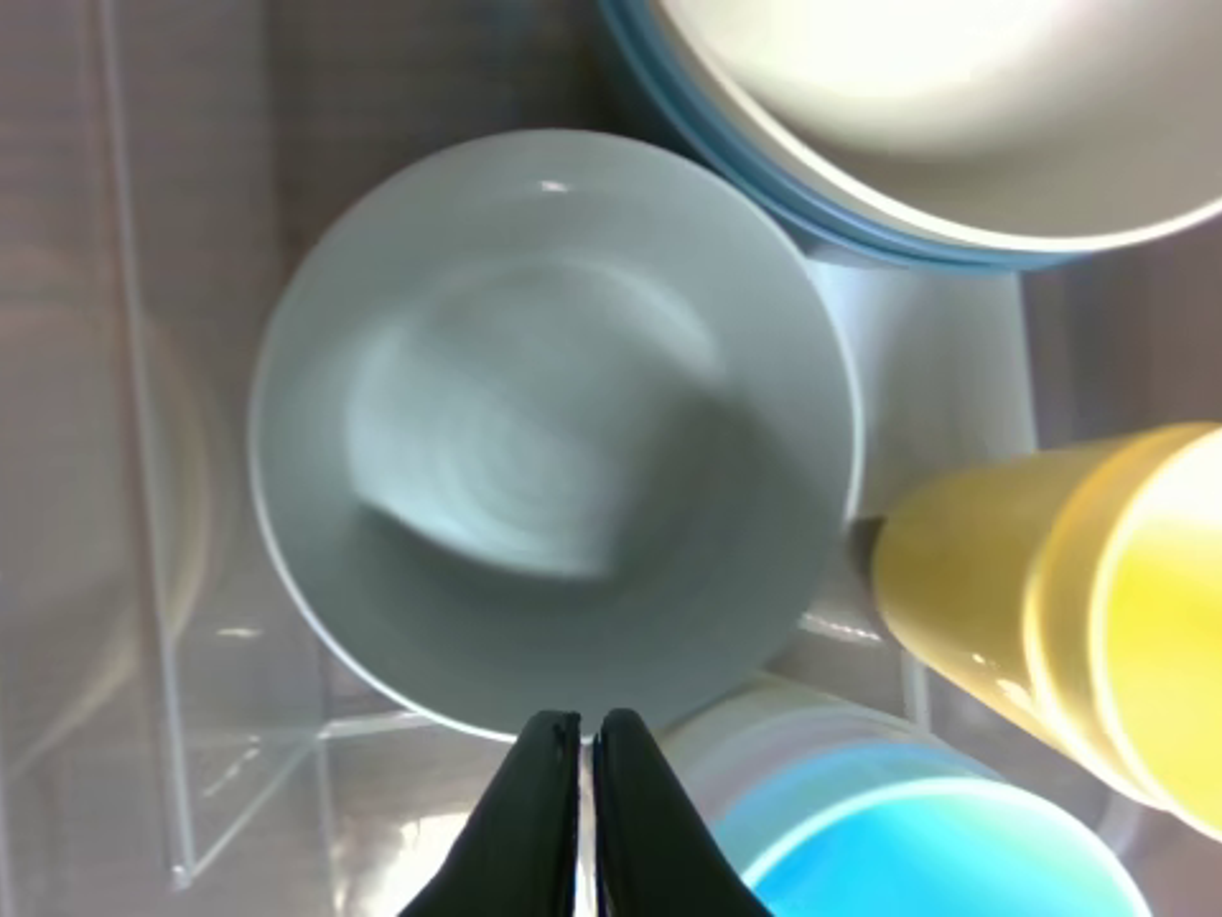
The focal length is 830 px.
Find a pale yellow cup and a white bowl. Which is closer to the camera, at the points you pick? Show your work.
Pale yellow cup: at (1029, 569), depth ~ 15.9 cm
White bowl: at (553, 403), depth ~ 21.7 cm
Comparison: 15.9 < 21.7
Closer to the camera: pale yellow cup
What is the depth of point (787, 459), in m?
0.20
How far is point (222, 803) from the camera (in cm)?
22.0
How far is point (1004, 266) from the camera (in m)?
0.16
